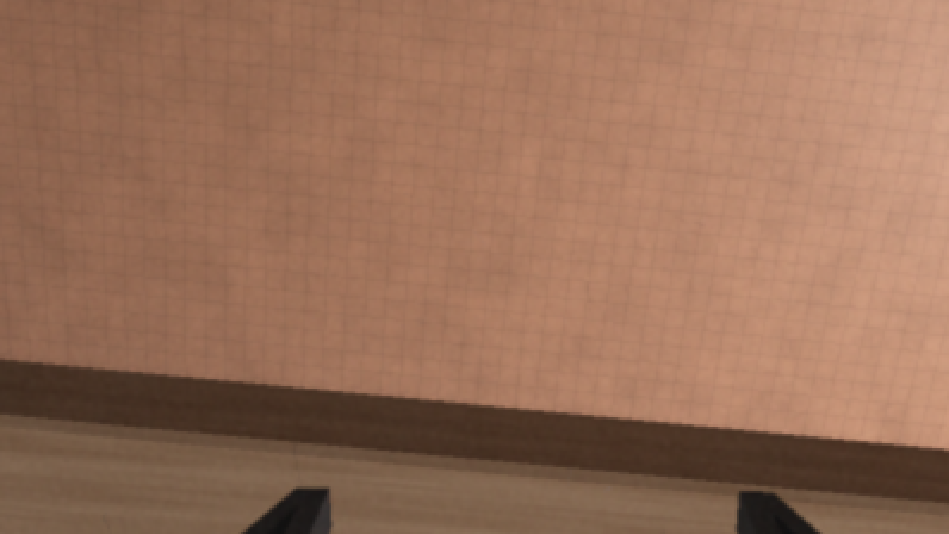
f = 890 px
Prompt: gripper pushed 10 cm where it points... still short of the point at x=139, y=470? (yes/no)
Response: No.

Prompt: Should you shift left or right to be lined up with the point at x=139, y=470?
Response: Left.

